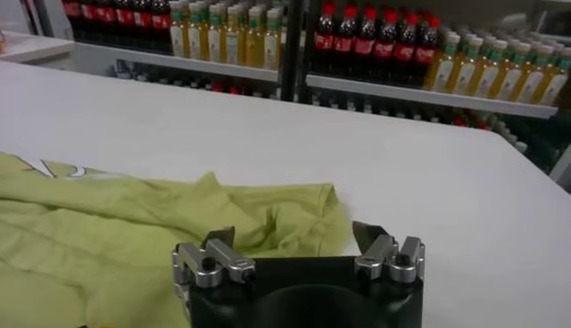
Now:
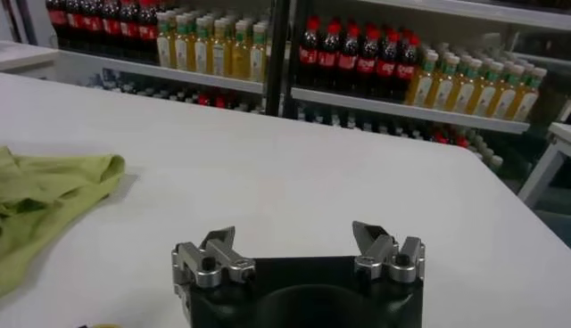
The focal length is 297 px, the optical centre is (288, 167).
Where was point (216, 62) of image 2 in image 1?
[229, 51]
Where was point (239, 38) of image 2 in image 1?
[253, 25]
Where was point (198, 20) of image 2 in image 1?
[211, 7]
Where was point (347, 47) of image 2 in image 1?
[364, 31]
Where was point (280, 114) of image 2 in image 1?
[294, 101]
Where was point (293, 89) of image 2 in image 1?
[308, 76]
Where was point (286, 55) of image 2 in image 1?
[301, 42]
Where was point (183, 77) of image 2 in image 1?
[196, 67]
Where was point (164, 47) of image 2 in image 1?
[177, 36]
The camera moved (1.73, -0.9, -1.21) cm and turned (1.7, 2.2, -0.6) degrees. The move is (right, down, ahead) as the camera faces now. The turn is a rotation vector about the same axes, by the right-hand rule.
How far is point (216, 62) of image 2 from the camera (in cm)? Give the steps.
Same point in image 1: (229, 51)
Lens distortion: small
Corrected for the turn = (229, 51) rotated by (-1.7, -2.2, 0.6) degrees = (219, 59)
Parallax in x = 219 - 216 = 3 px, too small to triangulate
Depth by eye ~ 112.2 cm
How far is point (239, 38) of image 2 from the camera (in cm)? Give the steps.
Same point in image 1: (253, 25)
Lens distortion: small
Corrected for the turn = (253, 25) rotated by (-1.7, -2.2, 0.6) degrees = (243, 35)
Parallax in x = 243 - 239 = 4 px, too small to triangulate
Depth by eye ~ 108.9 cm
